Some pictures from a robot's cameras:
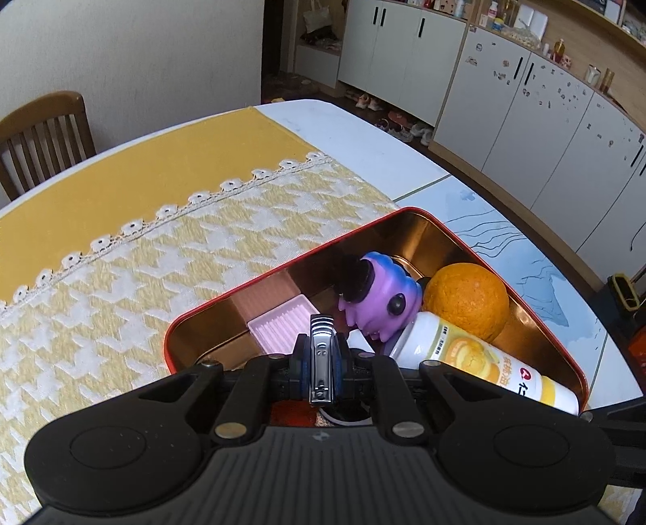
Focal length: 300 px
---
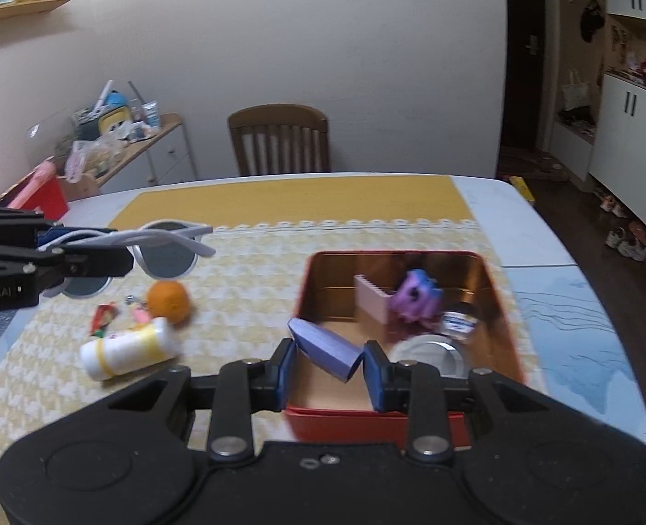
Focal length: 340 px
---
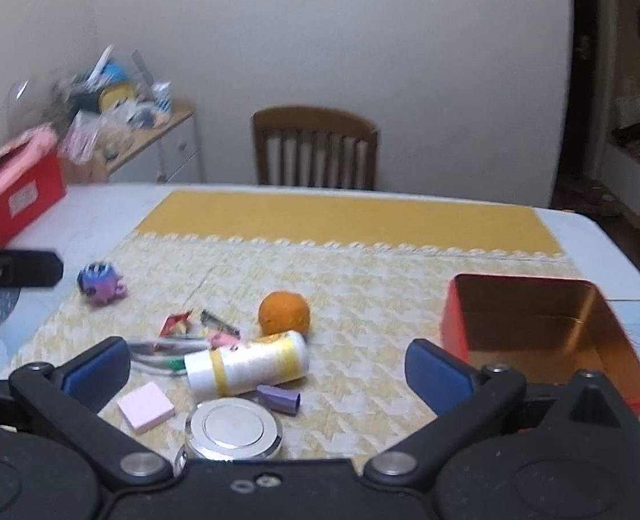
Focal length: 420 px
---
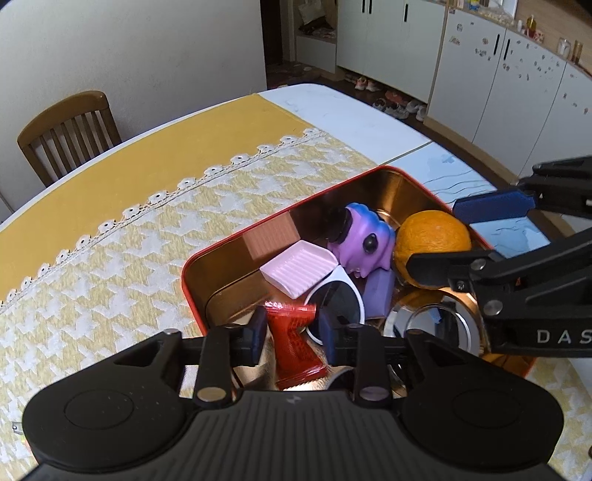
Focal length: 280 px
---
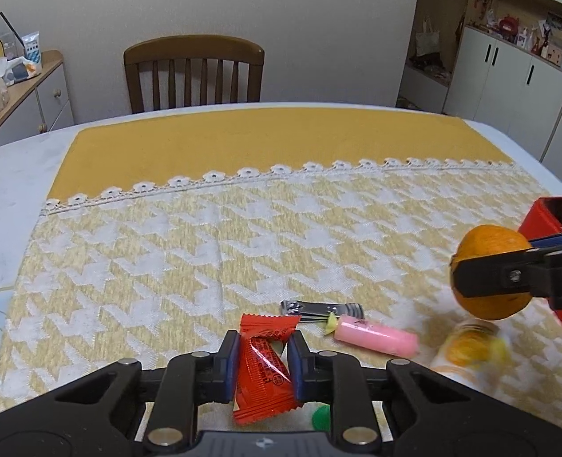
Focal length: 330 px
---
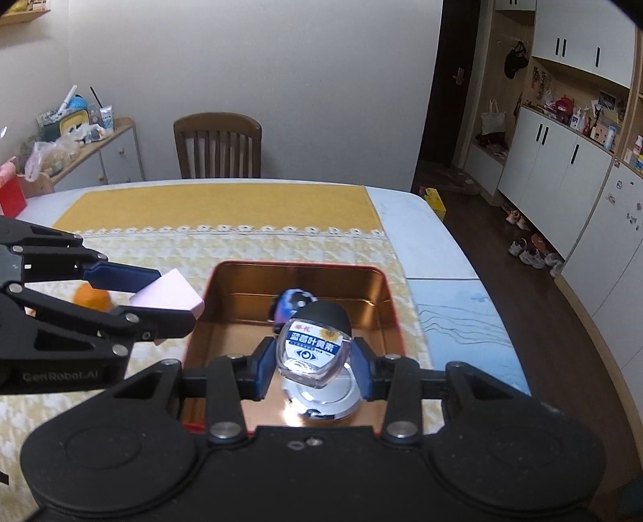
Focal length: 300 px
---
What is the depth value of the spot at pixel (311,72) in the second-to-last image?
That's 45.5in.
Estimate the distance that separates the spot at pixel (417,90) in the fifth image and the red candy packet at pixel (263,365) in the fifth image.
About 124.4in apart.
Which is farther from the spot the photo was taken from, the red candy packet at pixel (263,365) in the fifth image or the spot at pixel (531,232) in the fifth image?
That's the spot at pixel (531,232) in the fifth image.
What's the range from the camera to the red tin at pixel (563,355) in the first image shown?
The depth is 5.5in.
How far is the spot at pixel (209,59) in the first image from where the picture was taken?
33.3in or so.
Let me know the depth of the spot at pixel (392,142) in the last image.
It's roughly 47.8in from the lens.
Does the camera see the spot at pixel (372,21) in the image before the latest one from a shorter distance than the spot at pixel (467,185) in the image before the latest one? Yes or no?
no
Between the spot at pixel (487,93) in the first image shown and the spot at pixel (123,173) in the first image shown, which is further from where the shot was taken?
The spot at pixel (487,93) in the first image shown, I'd say.
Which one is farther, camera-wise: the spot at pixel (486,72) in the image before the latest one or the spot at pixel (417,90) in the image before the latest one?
I think the spot at pixel (417,90) in the image before the latest one.
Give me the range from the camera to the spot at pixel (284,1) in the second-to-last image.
Around 37.1in.
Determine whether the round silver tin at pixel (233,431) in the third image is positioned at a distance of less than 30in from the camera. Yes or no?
yes
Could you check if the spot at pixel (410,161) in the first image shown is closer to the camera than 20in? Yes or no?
yes
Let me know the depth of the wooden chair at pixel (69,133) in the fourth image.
27.3in, roughly.
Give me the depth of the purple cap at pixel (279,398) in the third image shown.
13.9in or so.
